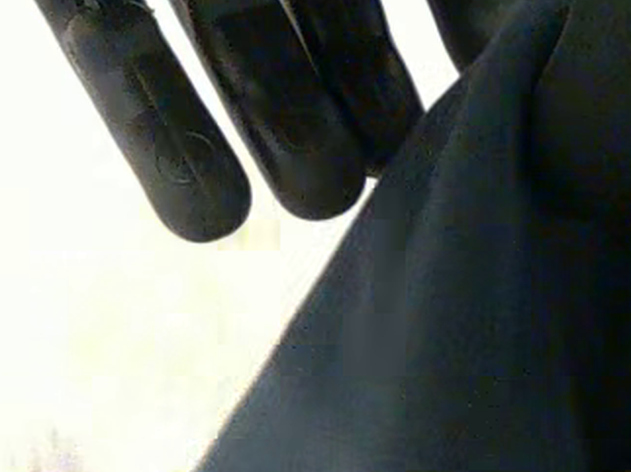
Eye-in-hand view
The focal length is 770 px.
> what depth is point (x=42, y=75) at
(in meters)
about 0.570 metres
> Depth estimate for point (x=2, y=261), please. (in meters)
about 0.553 metres
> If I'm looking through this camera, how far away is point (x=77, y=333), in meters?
about 0.542 metres
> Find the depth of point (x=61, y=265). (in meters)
about 0.550 metres
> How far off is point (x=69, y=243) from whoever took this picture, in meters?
about 0.552 metres
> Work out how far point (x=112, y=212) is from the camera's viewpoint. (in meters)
about 0.552 metres
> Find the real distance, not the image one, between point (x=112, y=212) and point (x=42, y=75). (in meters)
about 0.113 metres
